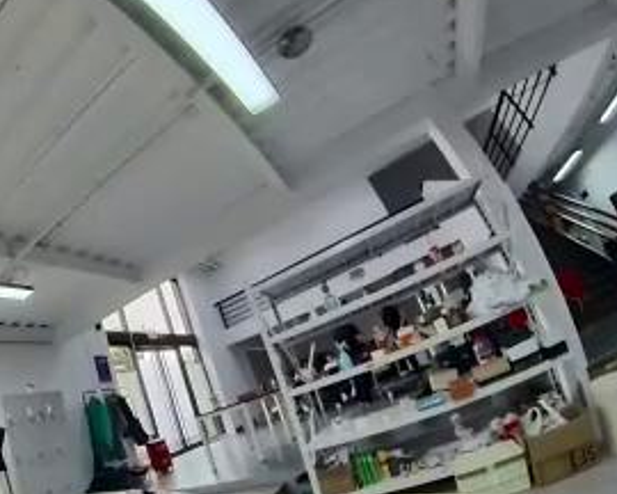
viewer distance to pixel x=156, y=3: 1.15 m
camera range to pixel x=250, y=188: 3.26 m
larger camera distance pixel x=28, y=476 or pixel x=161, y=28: pixel x=28, y=476
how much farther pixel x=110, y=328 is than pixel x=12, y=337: 1.56 m
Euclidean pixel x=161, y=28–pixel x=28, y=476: 4.02 m
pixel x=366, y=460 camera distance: 2.16 m
